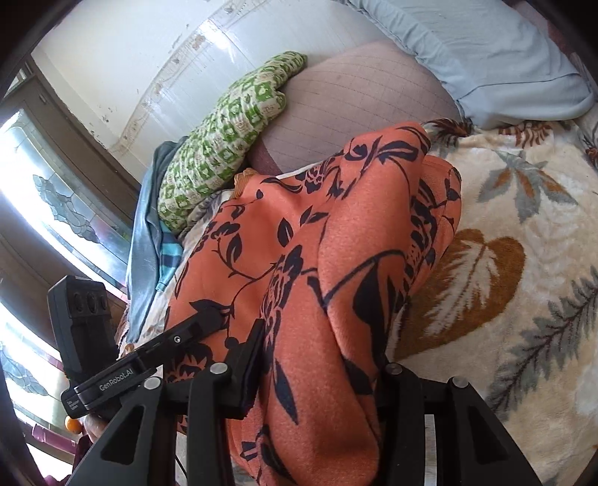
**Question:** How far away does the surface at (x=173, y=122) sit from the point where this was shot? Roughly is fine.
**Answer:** It's roughly 31 inches from the lens.

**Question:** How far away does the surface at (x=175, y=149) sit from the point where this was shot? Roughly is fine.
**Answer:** It's roughly 25 inches from the lens.

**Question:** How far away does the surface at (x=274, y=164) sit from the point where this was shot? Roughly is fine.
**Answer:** It's roughly 21 inches from the lens.

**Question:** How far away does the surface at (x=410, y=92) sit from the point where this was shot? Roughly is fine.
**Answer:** It's roughly 13 inches from the lens.

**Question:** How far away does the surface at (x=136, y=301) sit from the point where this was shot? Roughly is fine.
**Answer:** It's roughly 23 inches from the lens.

